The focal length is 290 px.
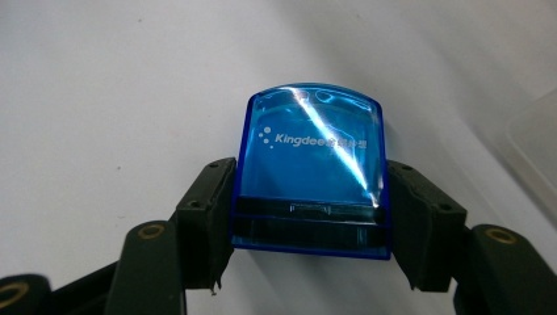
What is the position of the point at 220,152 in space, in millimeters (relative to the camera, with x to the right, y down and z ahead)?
(-24, -2, 121)

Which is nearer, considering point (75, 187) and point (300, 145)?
point (300, 145)

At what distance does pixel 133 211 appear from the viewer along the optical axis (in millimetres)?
116

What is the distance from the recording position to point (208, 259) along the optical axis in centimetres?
6.7

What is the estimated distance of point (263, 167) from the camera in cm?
8.2

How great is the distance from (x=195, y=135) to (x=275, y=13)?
7.1 centimetres

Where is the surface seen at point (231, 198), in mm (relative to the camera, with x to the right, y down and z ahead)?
(-13, 12, 81)

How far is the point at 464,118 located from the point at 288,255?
0.299 ft

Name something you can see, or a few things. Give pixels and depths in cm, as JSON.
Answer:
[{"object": "blue box", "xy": [310, 168], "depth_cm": 8.1}]

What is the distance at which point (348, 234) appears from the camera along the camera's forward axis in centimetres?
7.5

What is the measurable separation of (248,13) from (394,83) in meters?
0.077

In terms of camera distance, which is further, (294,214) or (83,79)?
(83,79)

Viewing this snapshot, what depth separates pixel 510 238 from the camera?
6.0 cm

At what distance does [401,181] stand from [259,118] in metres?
0.044

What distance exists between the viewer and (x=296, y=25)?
136mm

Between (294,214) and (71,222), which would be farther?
(71,222)

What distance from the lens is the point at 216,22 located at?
0.139 metres

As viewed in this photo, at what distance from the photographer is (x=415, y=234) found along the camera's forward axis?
2.68 inches
